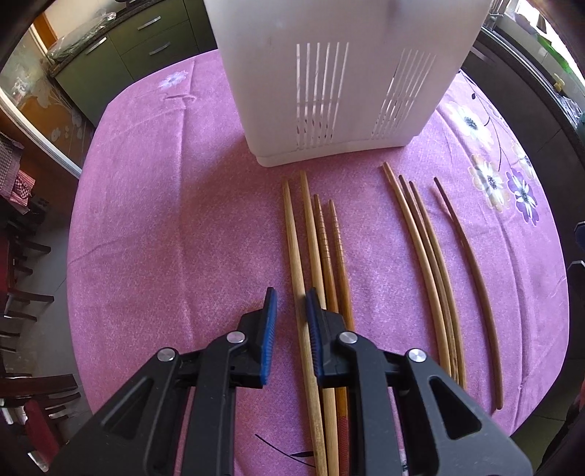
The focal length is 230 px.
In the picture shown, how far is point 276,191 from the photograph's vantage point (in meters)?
0.152

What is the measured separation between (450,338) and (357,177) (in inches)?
5.31

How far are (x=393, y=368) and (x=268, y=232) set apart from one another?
0.351 ft

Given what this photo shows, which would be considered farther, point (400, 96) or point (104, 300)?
point (104, 300)

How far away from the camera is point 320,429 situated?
4.08 inches

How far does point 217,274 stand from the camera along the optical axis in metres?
0.137

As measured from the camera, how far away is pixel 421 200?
14.4 cm

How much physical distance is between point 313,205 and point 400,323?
97 mm

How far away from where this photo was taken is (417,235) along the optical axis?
137 mm

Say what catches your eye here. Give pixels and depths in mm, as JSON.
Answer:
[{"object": "purple tablecloth", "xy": [153, 227], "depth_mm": 148}, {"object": "white slotted utensil holder", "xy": [340, 73], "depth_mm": 84}]

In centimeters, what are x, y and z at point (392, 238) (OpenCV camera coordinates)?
(6.9, -0.1, 14.0)

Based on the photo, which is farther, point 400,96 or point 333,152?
point 333,152

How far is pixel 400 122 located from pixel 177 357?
0.180 m

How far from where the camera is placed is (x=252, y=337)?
0.267 ft

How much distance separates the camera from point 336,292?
132mm

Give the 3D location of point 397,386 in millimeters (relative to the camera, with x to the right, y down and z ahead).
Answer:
(38, 51, 60)

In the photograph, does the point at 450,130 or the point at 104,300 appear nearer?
the point at 104,300

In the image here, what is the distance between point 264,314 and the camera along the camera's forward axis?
0.313 feet
